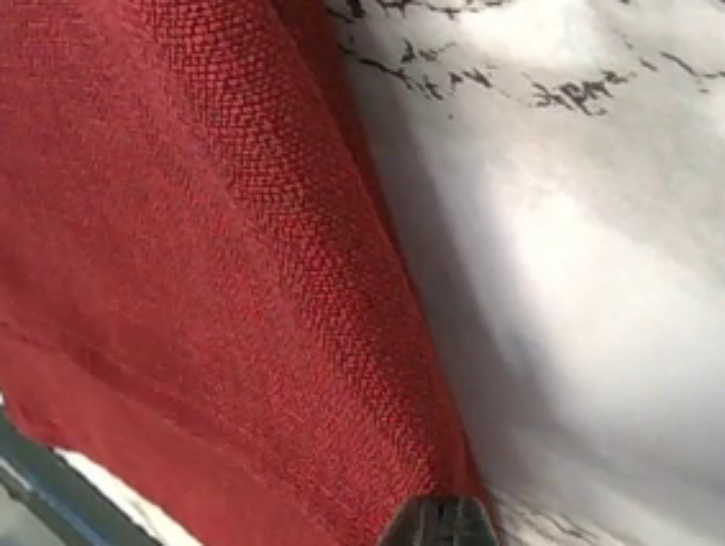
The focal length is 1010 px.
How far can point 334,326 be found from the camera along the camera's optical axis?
14.4cm

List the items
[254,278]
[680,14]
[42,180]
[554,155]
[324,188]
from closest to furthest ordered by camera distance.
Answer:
[680,14] → [554,155] → [324,188] → [254,278] → [42,180]

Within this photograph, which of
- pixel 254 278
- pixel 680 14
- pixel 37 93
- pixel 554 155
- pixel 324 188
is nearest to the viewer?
pixel 680 14

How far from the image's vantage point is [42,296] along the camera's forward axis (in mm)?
277

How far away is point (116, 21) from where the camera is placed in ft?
0.464

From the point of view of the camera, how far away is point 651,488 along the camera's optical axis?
0.138 m

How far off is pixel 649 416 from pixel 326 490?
0.081m

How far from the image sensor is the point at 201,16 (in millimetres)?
125

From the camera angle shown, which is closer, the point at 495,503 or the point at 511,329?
the point at 511,329

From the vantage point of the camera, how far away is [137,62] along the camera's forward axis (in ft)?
0.475

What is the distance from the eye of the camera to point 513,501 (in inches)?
6.65

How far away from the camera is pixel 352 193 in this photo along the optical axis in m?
0.137

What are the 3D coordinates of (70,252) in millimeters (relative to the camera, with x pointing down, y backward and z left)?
(-4, -236, 65)

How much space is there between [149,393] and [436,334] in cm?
12.3

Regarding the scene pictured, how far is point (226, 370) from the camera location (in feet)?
0.666

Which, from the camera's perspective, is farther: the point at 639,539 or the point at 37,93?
the point at 37,93

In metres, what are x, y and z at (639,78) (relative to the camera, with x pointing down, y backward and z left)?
(-0.019, -0.099, -0.027)

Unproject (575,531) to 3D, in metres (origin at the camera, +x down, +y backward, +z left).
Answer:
(0.043, -0.161, -0.035)

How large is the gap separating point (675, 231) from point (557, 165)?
16mm

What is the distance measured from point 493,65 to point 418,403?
0.055m

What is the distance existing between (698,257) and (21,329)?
0.821 feet

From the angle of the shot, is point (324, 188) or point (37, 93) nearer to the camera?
point (324, 188)

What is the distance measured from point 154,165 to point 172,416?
0.096m
